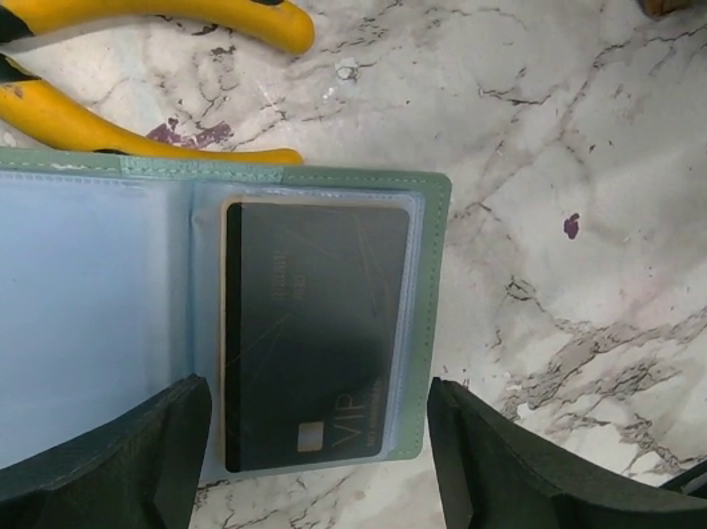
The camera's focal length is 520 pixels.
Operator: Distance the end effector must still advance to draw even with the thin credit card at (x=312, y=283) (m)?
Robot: Approx. 0.027 meters
